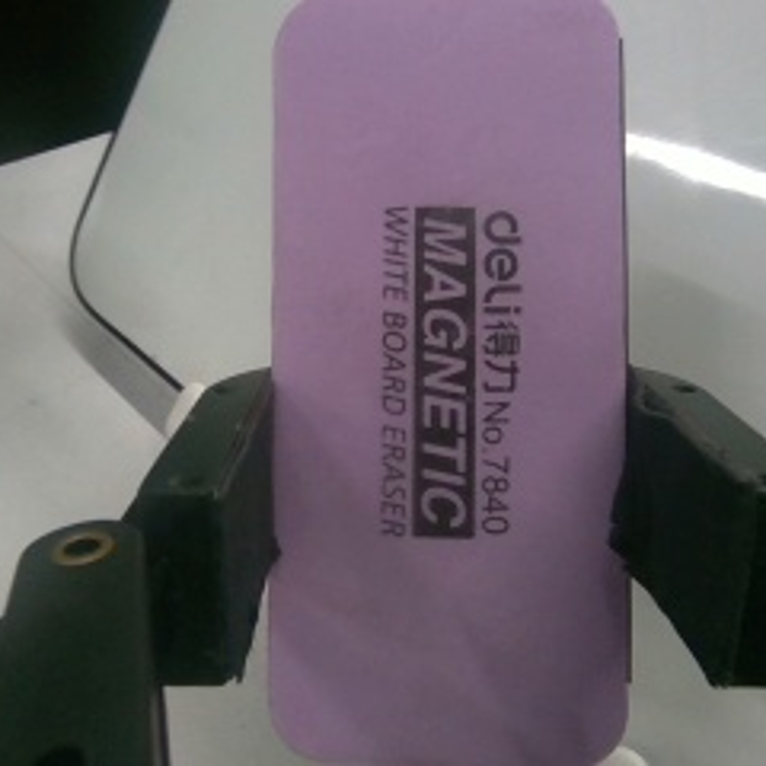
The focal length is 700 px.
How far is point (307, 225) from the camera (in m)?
0.09
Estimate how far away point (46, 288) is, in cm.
35.4
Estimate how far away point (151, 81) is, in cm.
28.7
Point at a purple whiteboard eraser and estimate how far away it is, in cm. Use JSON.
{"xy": [448, 636], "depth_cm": 9.0}
